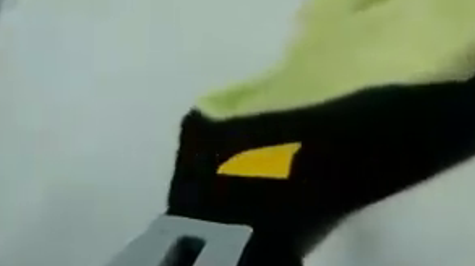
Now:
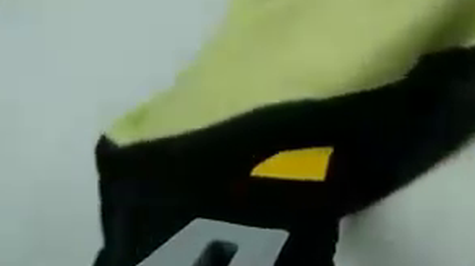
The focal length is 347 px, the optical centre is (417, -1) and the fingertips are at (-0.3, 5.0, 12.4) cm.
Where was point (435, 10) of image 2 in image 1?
out of view
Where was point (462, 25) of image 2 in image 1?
out of view
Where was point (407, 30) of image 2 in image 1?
[469, 45]
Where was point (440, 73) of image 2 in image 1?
out of view
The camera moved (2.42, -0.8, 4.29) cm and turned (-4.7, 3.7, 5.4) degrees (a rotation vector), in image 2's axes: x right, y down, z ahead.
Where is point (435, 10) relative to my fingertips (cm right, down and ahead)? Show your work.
Same point in image 1: out of view, so can't triangulate
Depth by eye ≈ 16.0 cm
Right of the camera = (x - centre x) * depth / focal length = (435 - 417) * 16.0 / 347 = 0.8 cm
Down from the camera = (y - centre y) * depth / focal length = (10 - (-1)) * 16.0 / 347 = 0.5 cm
From the fingertips = (right, down, depth) - fingertips = (0.8, 0.5, 16.0) - (-0.3, 5.0, 12.4) = (1.1, -4.5, 3.6) cm
If I closed now, would that point be between the fingertips? no
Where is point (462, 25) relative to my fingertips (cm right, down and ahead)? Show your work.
Same point in image 1: out of view, so can't triangulate
Depth by eye ≈ 17.2 cm
Right of the camera = (x - centre x) * depth / focal length = (462 - 417) * 17.2 / 347 = 2.2 cm
Down from the camera = (y - centre y) * depth / focal length = (25 - (-1)) * 17.2 / 347 = 1.3 cm
From the fingertips = (right, down, depth) - fingertips = (2.2, 1.3, 17.2) - (-0.3, 5.0, 12.4) = (2.5, -3.7, 4.8) cm
If I closed now, would that point be between the fingertips? no
